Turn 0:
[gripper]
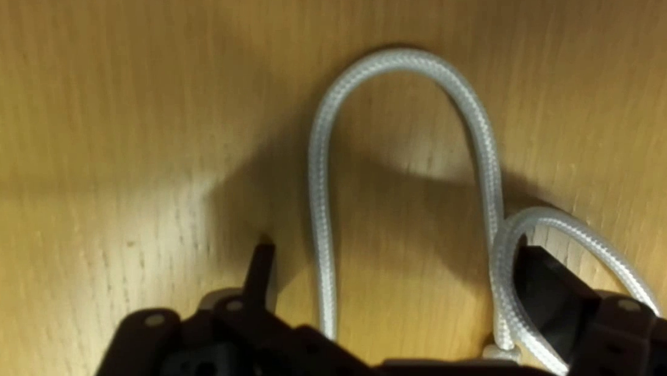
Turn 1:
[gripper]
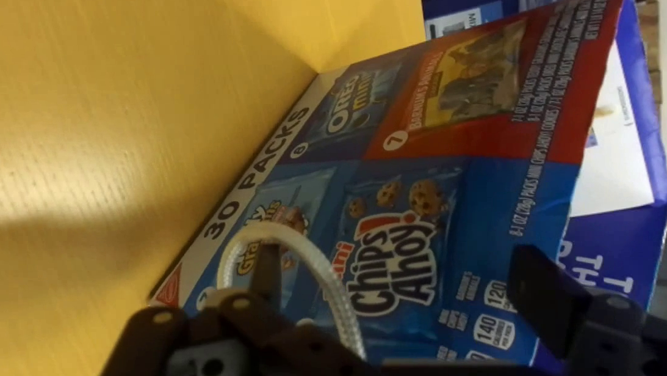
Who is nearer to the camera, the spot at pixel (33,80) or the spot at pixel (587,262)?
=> The spot at pixel (33,80).
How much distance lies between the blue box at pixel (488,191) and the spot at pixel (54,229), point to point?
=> 23.5 cm.
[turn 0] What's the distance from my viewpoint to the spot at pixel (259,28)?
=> 13.8 cm.
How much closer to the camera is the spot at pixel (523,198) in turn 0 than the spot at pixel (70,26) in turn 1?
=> 9.8 cm.
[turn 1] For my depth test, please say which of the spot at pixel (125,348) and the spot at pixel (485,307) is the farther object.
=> The spot at pixel (485,307).
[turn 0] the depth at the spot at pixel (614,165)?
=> 15.9 cm.
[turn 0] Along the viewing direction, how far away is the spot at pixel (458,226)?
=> 16.1 cm.
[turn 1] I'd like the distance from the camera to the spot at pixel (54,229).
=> 25.1 cm.
